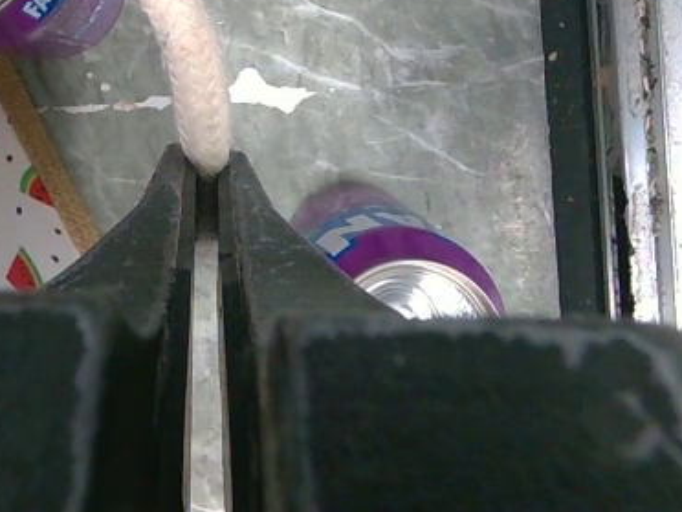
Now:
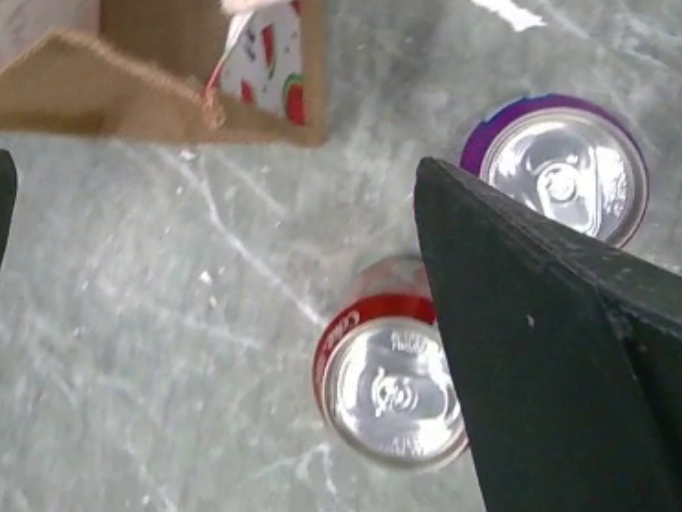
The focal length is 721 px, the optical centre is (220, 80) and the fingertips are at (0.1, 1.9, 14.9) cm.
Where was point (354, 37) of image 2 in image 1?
[125, 197]
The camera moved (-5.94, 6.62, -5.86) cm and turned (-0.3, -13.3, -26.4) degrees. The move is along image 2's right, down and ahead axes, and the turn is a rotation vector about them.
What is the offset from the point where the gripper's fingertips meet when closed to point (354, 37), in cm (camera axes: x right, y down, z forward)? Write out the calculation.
Match in image 1: (125, 197)
Lens distortion: small
Corrected for the turn = (125, 197) rotated by (0.3, 13.3, 26.4) degrees = (246, 176)
Parallax in y = 176 - 37 = 139 px
Pixels from centre = 176 - 80 = 96 px
Depth = (focal length × move down - pixels from centre × move ahead) / parallax = (721 × 6.62 - 96 × (-5.86)) / 139 = (4773.02 - (-562.56)) / 139 = 5335.58 / 139 = 38.4 cm
Right of the camera = (x - centre x) × depth / focal length = (354 - 220) × 38.4 / 721 = 7.1 cm
Down from the camera = (y - centre y) × depth / focal length = (37 - 80) × 38.4 / 721 = -2.3 cm
Offset = (right, down, depth) - fingertips = (7.1, -2.3, 38.4) - (0.1, 1.9, 14.9) = (7.0, -4.2, 23.5) cm
If I closed now, would that point be between the fingertips? no
